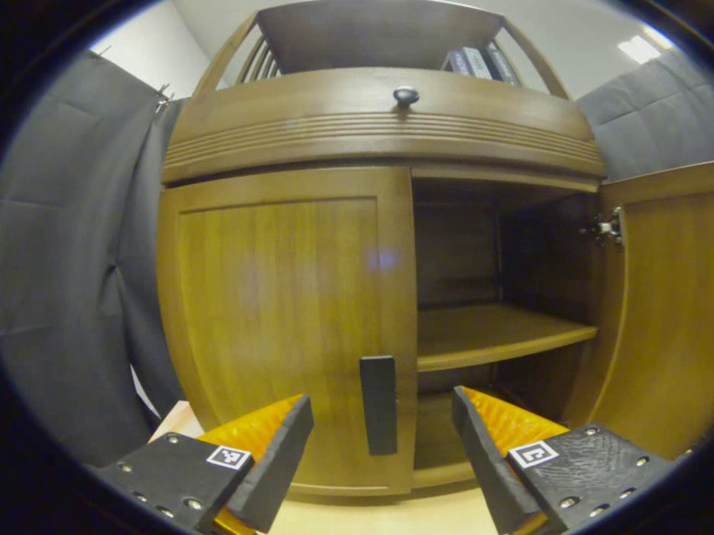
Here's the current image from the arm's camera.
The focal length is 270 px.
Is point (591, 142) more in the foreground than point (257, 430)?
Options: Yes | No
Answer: No
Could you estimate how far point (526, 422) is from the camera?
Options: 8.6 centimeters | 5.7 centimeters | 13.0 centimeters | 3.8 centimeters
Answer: 8.6 centimeters
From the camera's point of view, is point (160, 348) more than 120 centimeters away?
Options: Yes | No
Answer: No
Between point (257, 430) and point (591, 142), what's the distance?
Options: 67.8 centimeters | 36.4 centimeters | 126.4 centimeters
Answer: 36.4 centimeters
